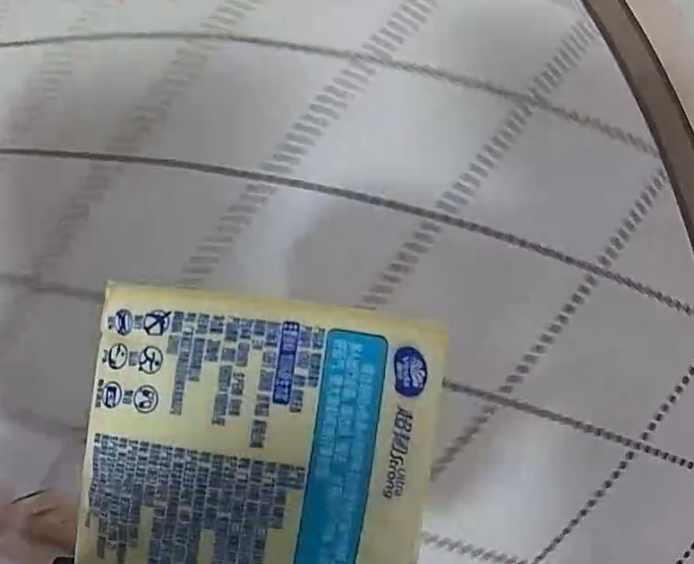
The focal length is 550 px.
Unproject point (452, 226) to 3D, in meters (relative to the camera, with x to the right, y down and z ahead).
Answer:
(0.040, -0.022, 0.207)

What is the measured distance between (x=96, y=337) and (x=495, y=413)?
0.532ft

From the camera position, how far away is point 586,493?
0.198m

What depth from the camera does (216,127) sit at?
0.214 meters

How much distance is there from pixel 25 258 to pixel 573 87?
0.245 m

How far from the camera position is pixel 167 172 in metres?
0.213

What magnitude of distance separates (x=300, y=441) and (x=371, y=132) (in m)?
0.152

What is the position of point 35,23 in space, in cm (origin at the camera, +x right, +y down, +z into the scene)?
(-14.0, -13.9, 22.3)

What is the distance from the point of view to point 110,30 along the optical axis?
220 millimetres

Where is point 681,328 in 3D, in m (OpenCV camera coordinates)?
(0.141, 0.009, 0.201)

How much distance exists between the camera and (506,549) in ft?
0.648

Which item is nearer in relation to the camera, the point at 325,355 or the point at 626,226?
the point at 325,355

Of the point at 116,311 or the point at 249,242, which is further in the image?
the point at 249,242

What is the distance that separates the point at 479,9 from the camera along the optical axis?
214mm

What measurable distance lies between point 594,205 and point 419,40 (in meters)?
0.093

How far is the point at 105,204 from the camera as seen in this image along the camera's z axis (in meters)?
0.214

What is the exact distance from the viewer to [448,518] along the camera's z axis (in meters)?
0.199

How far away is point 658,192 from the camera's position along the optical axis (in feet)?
0.675

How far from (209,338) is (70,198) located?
0.533ft

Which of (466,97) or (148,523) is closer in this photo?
(148,523)

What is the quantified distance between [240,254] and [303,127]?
0.057 m
